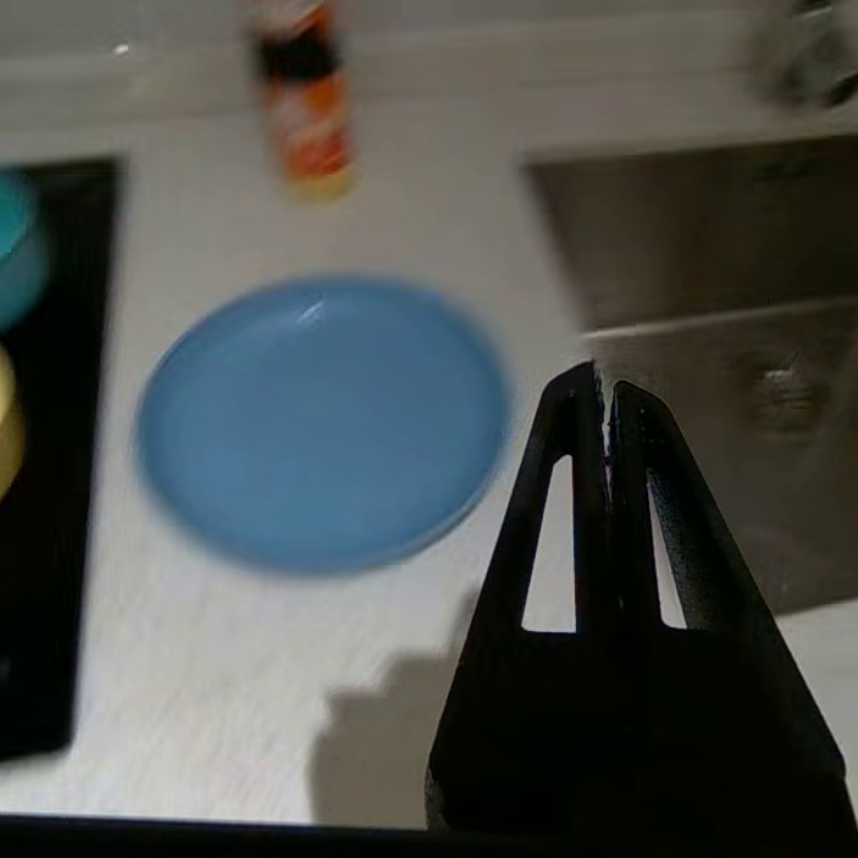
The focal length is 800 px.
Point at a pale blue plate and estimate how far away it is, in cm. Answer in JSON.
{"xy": [326, 398], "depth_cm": 46.5}
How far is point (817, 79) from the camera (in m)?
0.65
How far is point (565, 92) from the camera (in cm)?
68.9
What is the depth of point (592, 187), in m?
0.67
